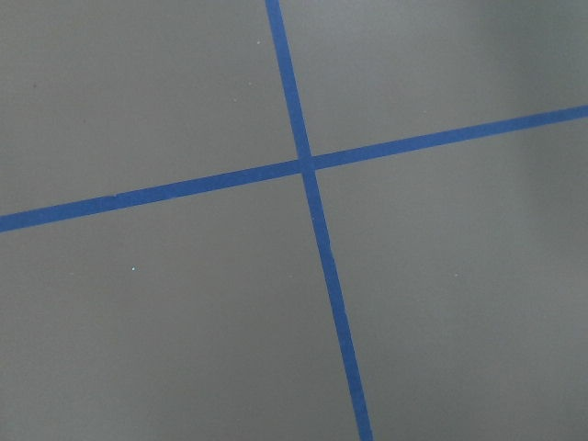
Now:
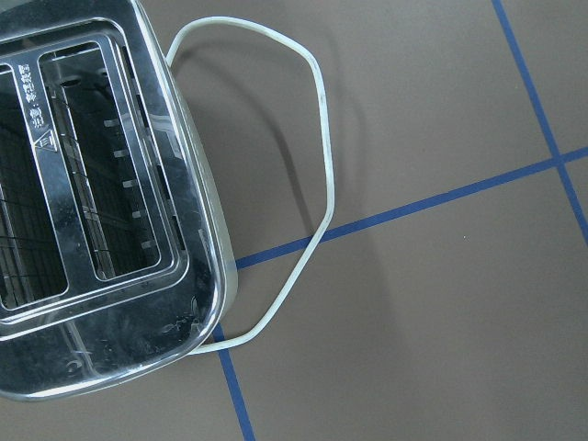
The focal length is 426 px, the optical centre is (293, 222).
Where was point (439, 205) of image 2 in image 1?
[98, 214]
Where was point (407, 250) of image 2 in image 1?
[29, 283]
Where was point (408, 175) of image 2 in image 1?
[49, 159]
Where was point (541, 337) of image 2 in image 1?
[237, 427]
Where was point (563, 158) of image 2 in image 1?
[315, 162]
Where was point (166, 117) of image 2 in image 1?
out of view
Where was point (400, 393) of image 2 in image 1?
out of view
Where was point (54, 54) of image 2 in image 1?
out of view
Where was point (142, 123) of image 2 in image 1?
out of view
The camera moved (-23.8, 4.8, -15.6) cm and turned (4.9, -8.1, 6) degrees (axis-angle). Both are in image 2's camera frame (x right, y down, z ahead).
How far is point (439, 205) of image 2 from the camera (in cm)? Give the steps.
Match in image 1: (98, 214)
Lens distortion: small
Without the rotation = (98, 214) rotated by (-4.9, 8.1, -6) degrees = (168, 266)
Disparity in x = 168 − 439 = -271 px
Pixels from centre = 168 − 293 = -125 px
Depth = (focal length × move right − pixels from centre × move ahead) ÷ disparity = (426 × (-23.8) − (-125) × (-15.6)) ÷ (-271) = (-10138.8 − 1950) ÷ (-271) = -12088.8 ÷ (-271) = 44.6 cm
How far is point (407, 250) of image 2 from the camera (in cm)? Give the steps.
Match in image 1: (29, 283)
Lens distortion: small
Without the rotation = (29, 283) rotated by (-4.9, 8.1, -6) degrees = (111, 338)
Disparity in x = 111 − 407 = -296 px
Pixels from centre = 111 − 293 = -182 px
Depth = (focal length × move right − pixels from centre × move ahead) ÷ disparity = (426 × (-23.8) − (-182) × (-15.6)) ÷ (-296) = (-10138.8 − 2839.2) ÷ (-296) = -12978 ÷ (-296) = 43.8 cm
